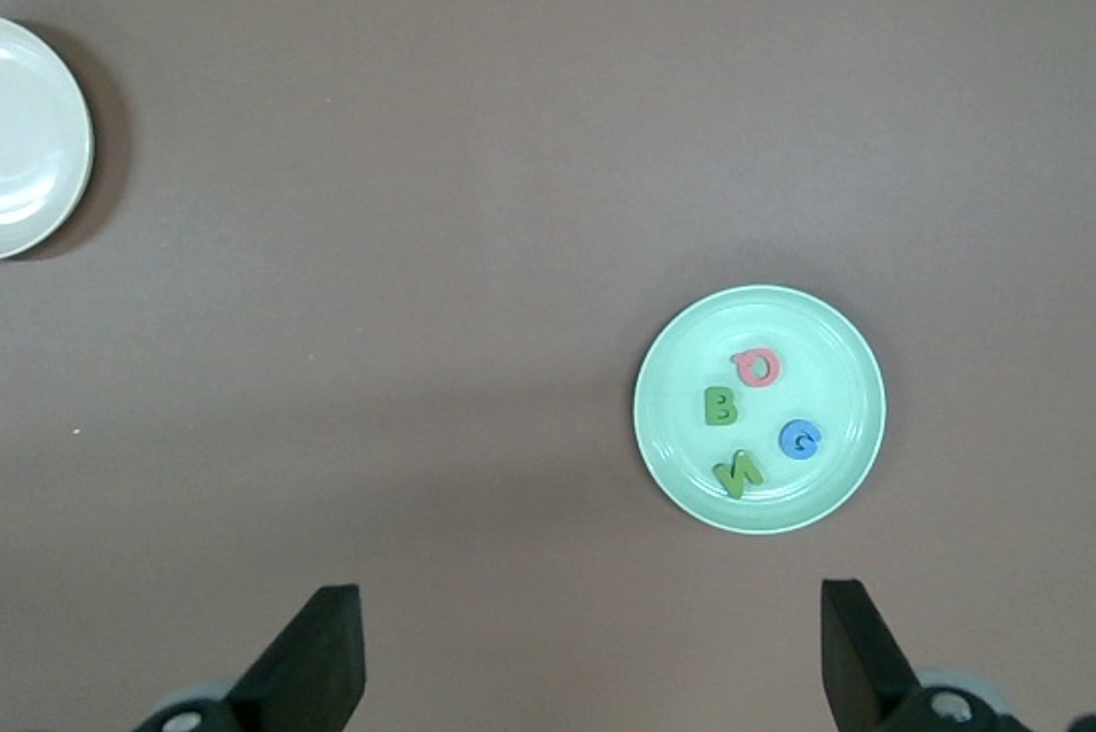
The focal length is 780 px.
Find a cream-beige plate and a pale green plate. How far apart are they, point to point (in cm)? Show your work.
Cream-beige plate: at (27, 136), depth ~ 62.2 cm
Pale green plate: at (679, 355), depth ~ 63.1 cm
Offset in the image plane ~ 55.5 cm
Depth offset = 63.1 - 62.2 = 0.9 cm
Total distance = sqrt(offset in the image plane**2 + depth offset**2) = sqrt(55.5**2 + 0.9**2) = 55.5 cm
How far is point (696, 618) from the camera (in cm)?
64.8
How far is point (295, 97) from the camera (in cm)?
63.6
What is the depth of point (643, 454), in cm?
61.8
